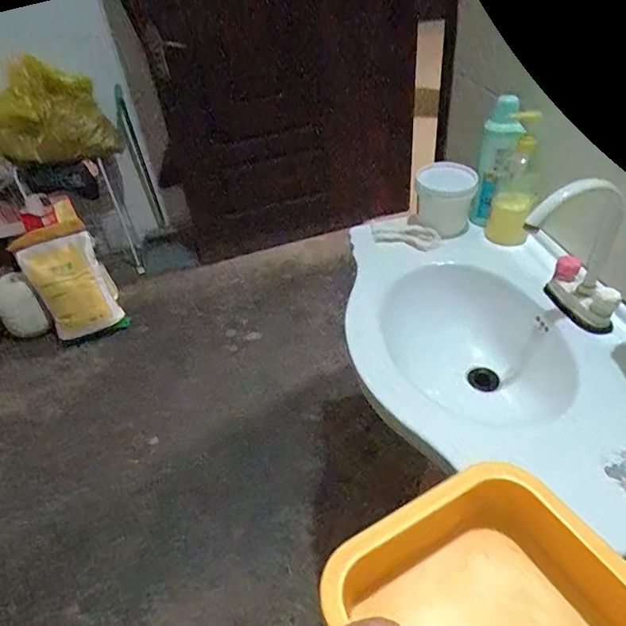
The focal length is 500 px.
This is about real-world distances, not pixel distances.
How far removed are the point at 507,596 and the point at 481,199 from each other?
0.838m

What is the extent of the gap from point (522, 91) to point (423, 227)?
12.19 inches

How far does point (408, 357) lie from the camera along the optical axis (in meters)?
0.917

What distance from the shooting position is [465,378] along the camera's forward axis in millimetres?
956

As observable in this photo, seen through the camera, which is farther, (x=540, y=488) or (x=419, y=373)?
(x=419, y=373)

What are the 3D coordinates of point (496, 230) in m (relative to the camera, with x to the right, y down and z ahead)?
(0.382, -0.171, 1.030)

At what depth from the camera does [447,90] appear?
1.317 metres

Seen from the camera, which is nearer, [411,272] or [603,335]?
[603,335]

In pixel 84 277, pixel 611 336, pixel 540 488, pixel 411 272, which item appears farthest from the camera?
pixel 411 272

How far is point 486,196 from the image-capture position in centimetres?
105.7

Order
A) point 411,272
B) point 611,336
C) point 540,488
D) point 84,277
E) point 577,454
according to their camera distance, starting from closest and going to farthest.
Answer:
1. point 84,277
2. point 540,488
3. point 577,454
4. point 611,336
5. point 411,272

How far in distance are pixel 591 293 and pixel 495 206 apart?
0.912 ft

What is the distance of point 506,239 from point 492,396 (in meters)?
0.331

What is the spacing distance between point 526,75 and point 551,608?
87.7 centimetres

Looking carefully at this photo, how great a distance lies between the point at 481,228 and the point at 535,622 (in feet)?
2.744

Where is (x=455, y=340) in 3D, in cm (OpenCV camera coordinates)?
(28.8, 5.5, 100.0)

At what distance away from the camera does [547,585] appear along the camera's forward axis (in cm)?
38.5

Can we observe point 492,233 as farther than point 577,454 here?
Yes

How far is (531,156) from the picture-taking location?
3.146ft

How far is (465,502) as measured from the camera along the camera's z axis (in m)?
0.393

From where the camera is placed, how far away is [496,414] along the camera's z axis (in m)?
0.900

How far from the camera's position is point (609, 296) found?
0.810 m

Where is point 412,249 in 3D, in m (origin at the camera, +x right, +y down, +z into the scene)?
(0.216, -0.137, 1.073)
